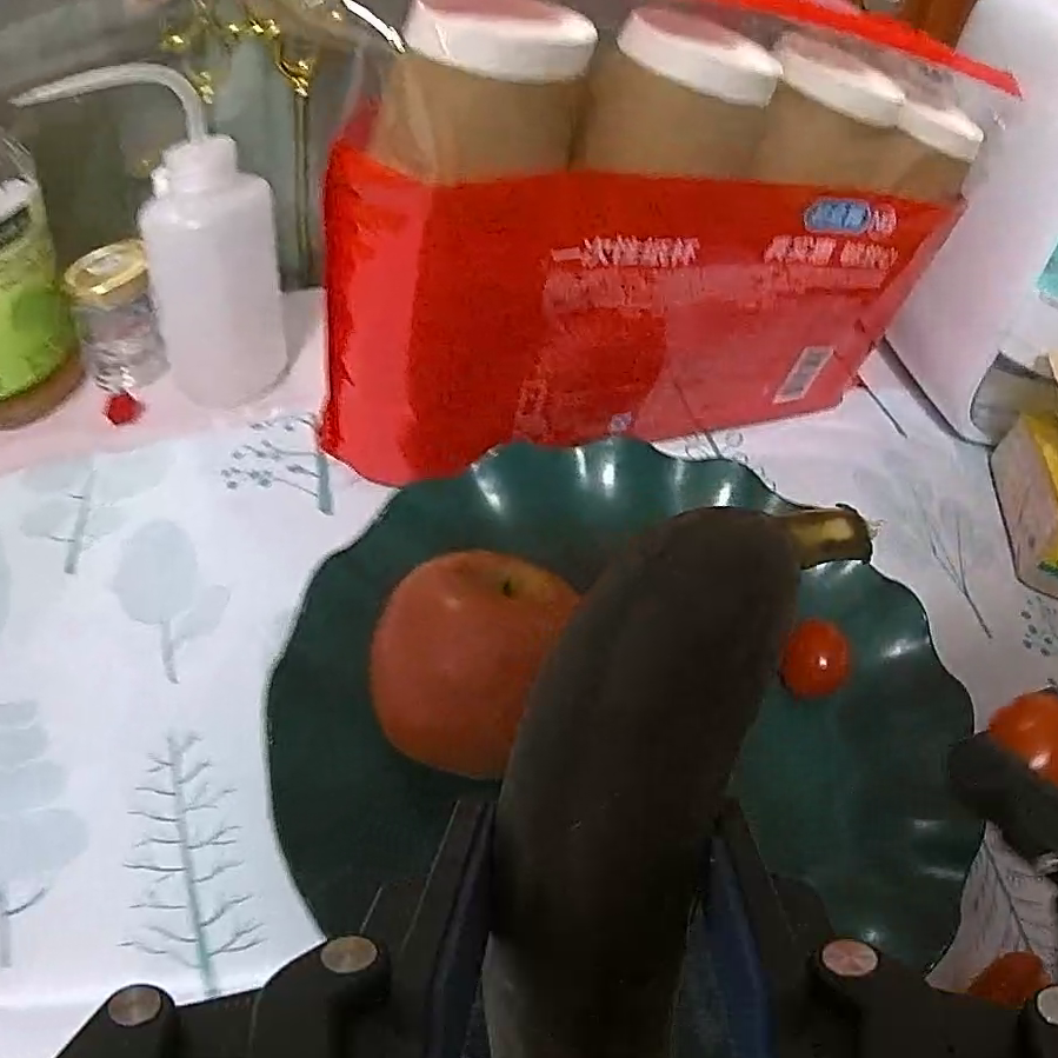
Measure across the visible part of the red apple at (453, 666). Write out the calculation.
True span ≈ 6.5 cm
Edge pixels: (411, 759), (504, 555)
Span in the image = √((504 − 411)² + (759 − 555)²) = 224 px
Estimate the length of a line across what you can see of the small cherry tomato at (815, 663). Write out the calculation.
True span ≈ 2.9 cm
Edge pixels: (815, 619), (815, 699)
Span in the image = 699 − 619 = 80 px
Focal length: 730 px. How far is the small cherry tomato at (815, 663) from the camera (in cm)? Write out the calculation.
Distance = focal length × true span / span in the image = 730 × 2.9 / 80 = 26.5 cm
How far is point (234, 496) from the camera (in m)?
0.279
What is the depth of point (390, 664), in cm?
19.6
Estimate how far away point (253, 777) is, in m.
0.216
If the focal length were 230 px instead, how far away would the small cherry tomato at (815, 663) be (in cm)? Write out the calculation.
Distance = focal length × true span / span in the image = 230 × 2.9 / 80 = 8.3 cm
